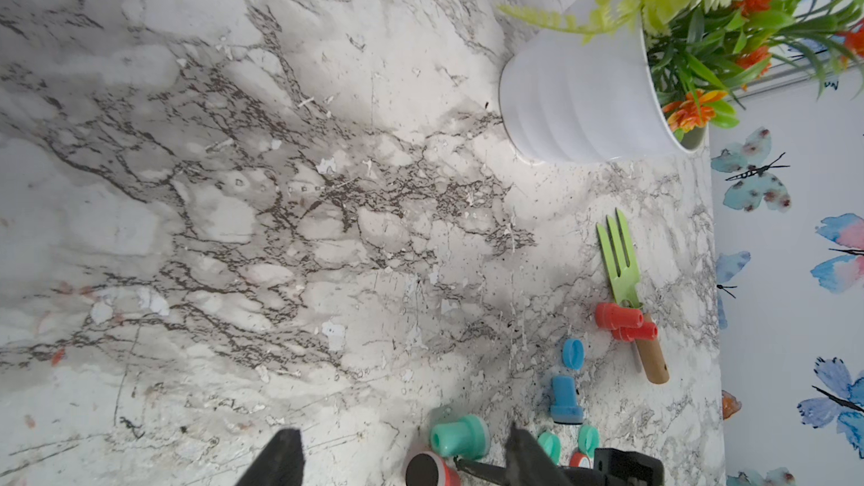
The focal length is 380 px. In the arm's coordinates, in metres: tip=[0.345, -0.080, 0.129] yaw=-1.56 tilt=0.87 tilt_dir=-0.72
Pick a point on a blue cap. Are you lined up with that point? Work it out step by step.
Blue cap: pixel (565, 411)
Spot straight below the gripper: (252, 368)
Error right in the picture ≈ 0.253 m
Error up in the picture ≈ -0.061 m
Picture right, in the arm's axes = (cos(yaw), sin(yaw)) = (cos(-1.56), sin(-1.56)) = (0.011, -1.000)
Picture up, in the arm's axes = (-sin(yaw), cos(yaw)) = (1.000, 0.011)
Move = error right × picture right + error up × picture up = 0.253 × (0.011, -1.000) + (-0.061) × (1.000, 0.011) = (-0.058, -0.254) m
New position = tip + move = (0.345, -0.080) + (-0.058, -0.254) = (0.287, -0.334) m
Length of the move = √((-0.058)² + (-0.254)²) = 0.261 m
Lined up (within 0.02 m)? 0.261 ≥ 0.02, so no
